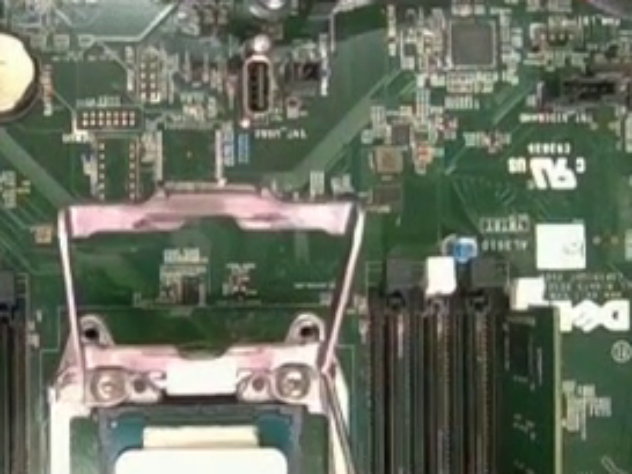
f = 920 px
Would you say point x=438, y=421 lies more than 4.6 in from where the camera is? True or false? True
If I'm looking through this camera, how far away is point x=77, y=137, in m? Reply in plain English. From the lens, point x=77, y=137 is about 0.230 m away.
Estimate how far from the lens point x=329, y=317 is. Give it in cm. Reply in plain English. From where the picture was taken, point x=329, y=317 is about 23.7 cm away.
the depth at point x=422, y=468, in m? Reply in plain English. Point x=422, y=468 sits 0.241 m from the camera.
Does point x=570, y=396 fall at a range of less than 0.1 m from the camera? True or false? False
